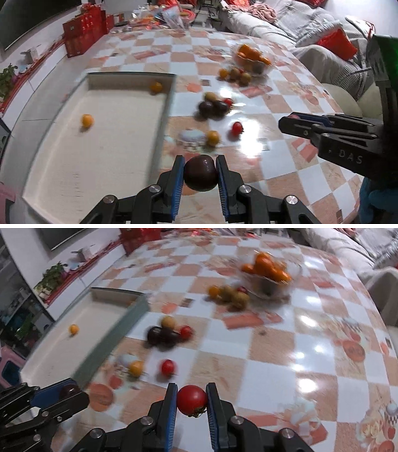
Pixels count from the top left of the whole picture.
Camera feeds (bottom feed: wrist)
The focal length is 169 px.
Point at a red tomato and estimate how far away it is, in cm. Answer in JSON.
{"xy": [191, 400], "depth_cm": 10.9}
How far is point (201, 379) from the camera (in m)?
0.20
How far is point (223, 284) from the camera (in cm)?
31.5
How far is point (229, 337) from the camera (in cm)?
23.2
